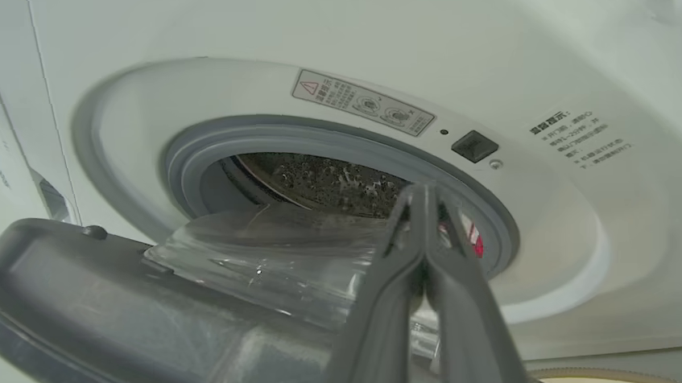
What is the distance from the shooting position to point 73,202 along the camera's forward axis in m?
0.466

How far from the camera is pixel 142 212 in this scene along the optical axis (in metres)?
0.460

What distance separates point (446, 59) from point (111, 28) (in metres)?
0.164

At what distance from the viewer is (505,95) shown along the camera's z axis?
170mm

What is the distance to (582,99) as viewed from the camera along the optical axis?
6.26 inches

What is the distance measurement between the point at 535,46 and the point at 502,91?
2.7cm

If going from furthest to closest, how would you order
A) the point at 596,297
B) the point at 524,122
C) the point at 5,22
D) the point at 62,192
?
the point at 62,192
the point at 596,297
the point at 5,22
the point at 524,122

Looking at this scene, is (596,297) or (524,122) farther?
(596,297)

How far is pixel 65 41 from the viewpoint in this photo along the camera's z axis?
0.233 m

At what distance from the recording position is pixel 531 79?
0.522 feet

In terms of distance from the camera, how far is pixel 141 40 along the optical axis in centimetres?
21.3

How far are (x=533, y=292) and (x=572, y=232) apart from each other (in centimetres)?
11.3

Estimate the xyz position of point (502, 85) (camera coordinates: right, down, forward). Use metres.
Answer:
(0.071, -0.047, 0.167)

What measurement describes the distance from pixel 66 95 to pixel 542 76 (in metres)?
0.290

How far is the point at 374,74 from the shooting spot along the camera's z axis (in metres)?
0.185

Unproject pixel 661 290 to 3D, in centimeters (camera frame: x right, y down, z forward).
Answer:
(26.0, 8.2, 28.4)

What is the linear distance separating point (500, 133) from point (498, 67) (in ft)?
0.141

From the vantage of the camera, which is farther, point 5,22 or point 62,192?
point 62,192

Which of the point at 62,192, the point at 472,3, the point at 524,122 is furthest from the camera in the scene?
the point at 62,192

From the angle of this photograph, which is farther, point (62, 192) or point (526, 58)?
point (62, 192)

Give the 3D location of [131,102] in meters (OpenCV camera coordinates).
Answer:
(-0.136, -0.059, 0.288)

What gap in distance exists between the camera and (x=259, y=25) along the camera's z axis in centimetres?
18.1
